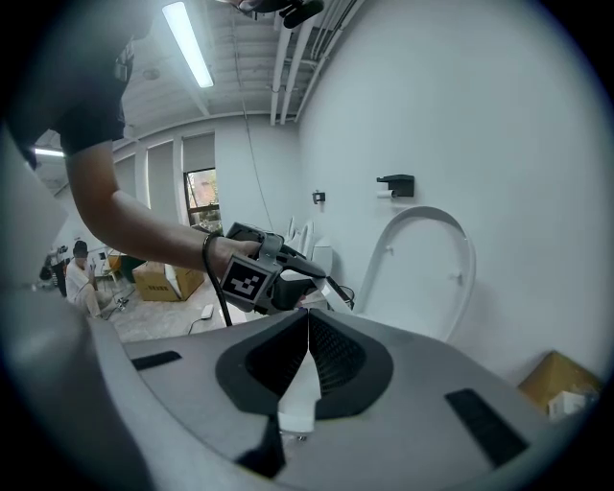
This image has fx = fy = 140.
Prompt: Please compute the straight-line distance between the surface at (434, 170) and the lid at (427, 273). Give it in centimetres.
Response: about 43.9 cm

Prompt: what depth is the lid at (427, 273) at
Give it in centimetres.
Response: about 38.4 cm

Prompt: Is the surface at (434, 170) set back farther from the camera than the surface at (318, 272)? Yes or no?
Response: yes

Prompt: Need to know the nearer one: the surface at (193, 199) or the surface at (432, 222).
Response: the surface at (432, 222)

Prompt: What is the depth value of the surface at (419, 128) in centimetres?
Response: about 47.2 cm

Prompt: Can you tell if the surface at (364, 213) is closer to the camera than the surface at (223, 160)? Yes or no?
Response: yes

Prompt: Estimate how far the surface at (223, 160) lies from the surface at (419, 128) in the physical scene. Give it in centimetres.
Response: about 303.0 cm

